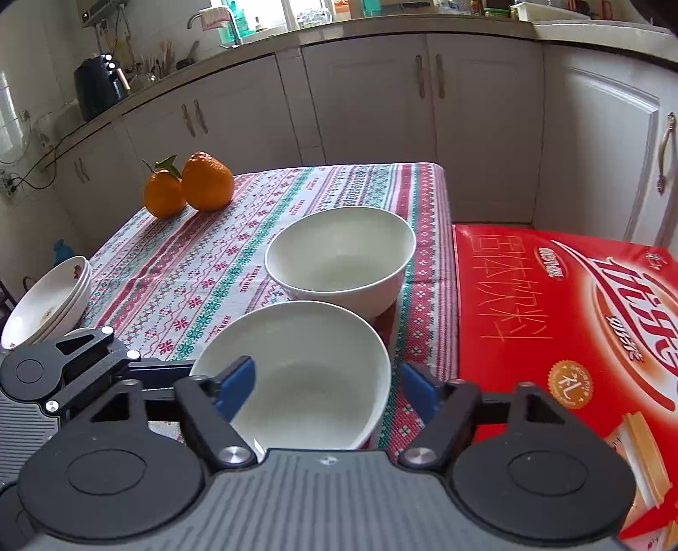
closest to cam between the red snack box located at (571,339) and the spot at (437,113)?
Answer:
the red snack box located at (571,339)
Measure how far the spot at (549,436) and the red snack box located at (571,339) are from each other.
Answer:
about 0.199m
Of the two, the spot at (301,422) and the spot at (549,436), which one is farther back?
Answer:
the spot at (301,422)
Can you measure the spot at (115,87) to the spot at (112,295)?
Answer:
about 1.309m
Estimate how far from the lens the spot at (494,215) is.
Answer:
about 1.011m
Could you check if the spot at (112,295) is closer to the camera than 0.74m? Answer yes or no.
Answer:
yes
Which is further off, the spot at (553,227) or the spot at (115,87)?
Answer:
the spot at (115,87)
